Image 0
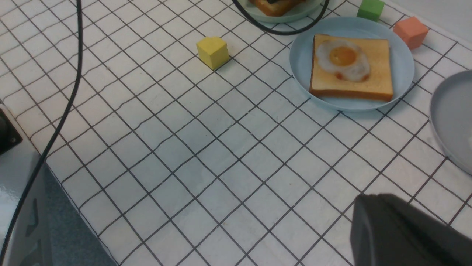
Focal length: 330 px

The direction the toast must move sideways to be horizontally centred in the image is left.
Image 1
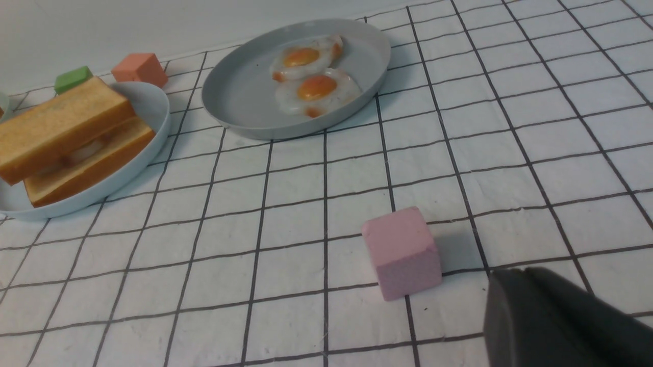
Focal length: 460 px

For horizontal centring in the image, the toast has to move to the right.
